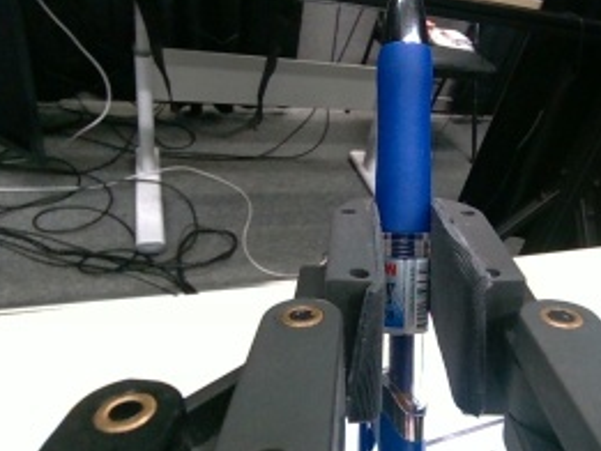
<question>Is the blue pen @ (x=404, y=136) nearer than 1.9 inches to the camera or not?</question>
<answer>no</answer>
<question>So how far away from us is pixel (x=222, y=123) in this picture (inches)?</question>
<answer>77.2 inches from the camera.</answer>
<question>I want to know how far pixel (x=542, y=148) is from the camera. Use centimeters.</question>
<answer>Looks like 122.3 centimeters.</answer>
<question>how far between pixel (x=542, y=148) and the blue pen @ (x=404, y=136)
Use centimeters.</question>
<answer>About 127.7 centimeters, straight-line.</answer>
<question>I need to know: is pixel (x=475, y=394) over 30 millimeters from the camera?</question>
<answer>yes</answer>
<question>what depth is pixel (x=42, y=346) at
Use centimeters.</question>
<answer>32.5 centimeters from the camera.</answer>
